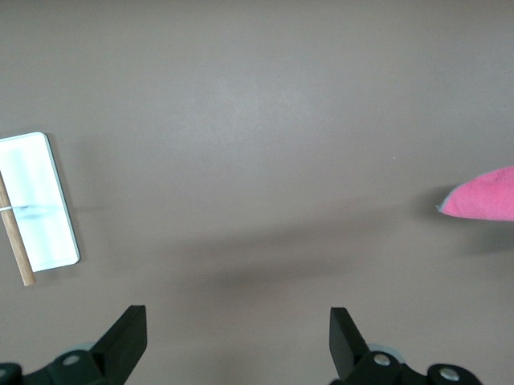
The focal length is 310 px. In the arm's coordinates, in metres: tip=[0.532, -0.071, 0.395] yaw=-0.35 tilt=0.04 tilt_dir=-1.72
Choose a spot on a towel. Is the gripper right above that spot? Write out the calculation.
Towel: pixel (484, 198)
Going straight down, the gripper lands at: (252, 202)
Gap right in the picture ≈ 0.319 m
Gap up in the picture ≈ 0.019 m
Picture right, in the arm's axes = (cos(yaw), sin(yaw)) = (cos(-0.35), sin(-0.35)) = (0.939, -0.343)
Picture up, in the arm's axes = (-sin(yaw), cos(yaw)) = (0.343, 0.939)
Move = gap right * picture right + gap up * picture up = 0.319 * (0.939, -0.343) + 0.019 * (0.343, 0.939) = (0.306, -0.092) m
New position = tip + move = (0.532, -0.071) + (0.306, -0.092) = (0.838, -0.163) m
Length of the move = sqrt(0.306^2 + (-0.092)^2) = 0.320 m
Lined up (within 0.02 m)? 0.320 >= 0.02, so no
